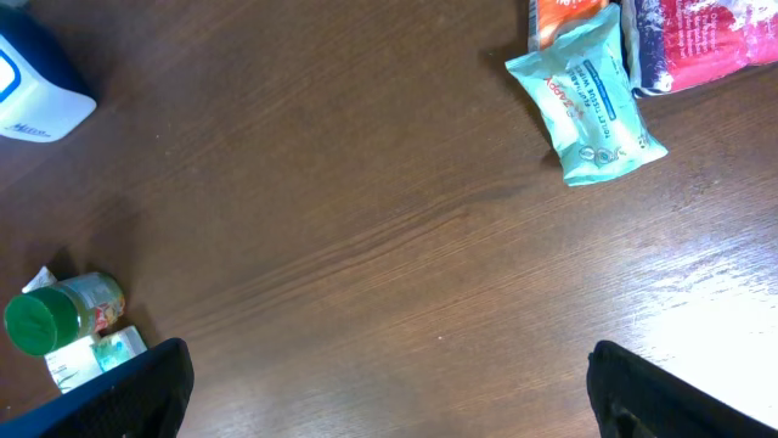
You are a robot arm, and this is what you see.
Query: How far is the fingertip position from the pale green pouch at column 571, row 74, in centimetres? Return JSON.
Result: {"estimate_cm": 27.3}
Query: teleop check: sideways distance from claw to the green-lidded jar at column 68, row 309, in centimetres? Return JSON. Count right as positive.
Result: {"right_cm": -32.4}
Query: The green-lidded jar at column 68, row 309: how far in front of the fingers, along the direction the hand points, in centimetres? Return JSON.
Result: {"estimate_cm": 24.8}
